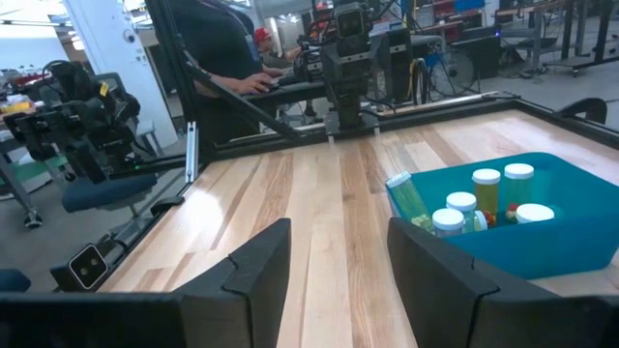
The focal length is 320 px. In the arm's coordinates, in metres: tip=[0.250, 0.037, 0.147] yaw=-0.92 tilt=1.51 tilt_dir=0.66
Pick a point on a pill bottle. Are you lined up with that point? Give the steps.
Pill bottle: at (448, 217)
Going straight down, the gripper lands: below the image
Gap right in the image ≈ 0.094 m
Gap up in the image ≈ 0.147 m
Image right, in the arm's axes = (cos(yaw), sin(yaw)) = (cos(-0.92), sin(-0.92)) = (0.606, -0.796)
Image up, in the arm's axes = (-sin(yaw), cos(yaw)) = (0.796, 0.606)
Move = gap right × image right + gap up × image up = 0.094 × (0.606, -0.796) + 0.147 × (0.796, 0.606) = (0.174, 0.014) m
New position = tip + move = (0.250, 0.037) + (0.174, 0.014) = (0.424, 0.051) m
Length of the move = √(0.174² + 0.014²) = 0.175 m
Lined up (within 0.02 m)? 0.175 ≥ 0.02, so no
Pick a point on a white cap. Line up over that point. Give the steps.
White cap: at (532, 213)
Going straight down, the gripper lands: below the image
Gap right in the image ≈ 0.161 m
Gap up in the image ≈ 0.136 m
Image right, in the arm's axes = (cos(yaw), sin(yaw)) = (cos(-0.92), sin(-0.92)) = (0.606, -0.796)
Image up, in the arm's axes = (-sin(yaw), cos(yaw)) = (0.796, 0.606)
Move = gap right × image right + gap up × image up = 0.161 × (0.606, -0.796) + 0.136 × (0.796, 0.606) = (0.206, -0.046) m
New position = tip + move = (0.250, 0.037) + (0.206, -0.046) = (0.456, -0.009) m
Length of the move = √(0.206² + (-0.046)²) = 0.211 m
Lined up already (within 0.02 m)? 0.211 ≥ 0.02, so no
